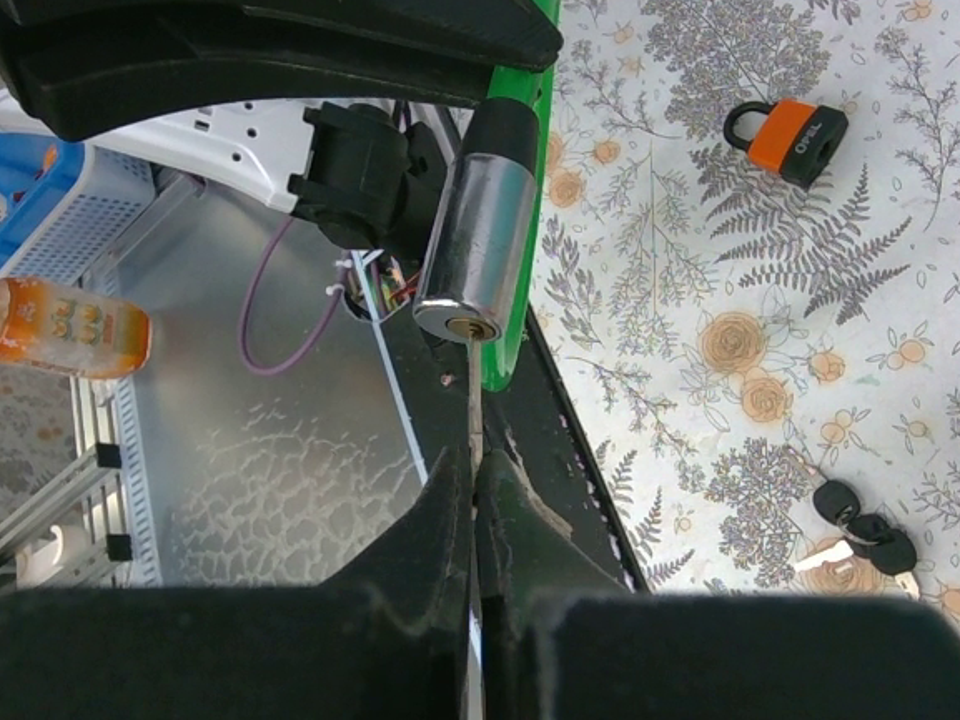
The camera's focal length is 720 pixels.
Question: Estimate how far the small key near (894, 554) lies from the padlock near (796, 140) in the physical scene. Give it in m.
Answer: 0.242 m

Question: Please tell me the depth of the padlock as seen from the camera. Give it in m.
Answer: 0.427 m

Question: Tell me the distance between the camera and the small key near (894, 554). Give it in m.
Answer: 0.373 m

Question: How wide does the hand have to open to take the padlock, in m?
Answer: 0.043 m

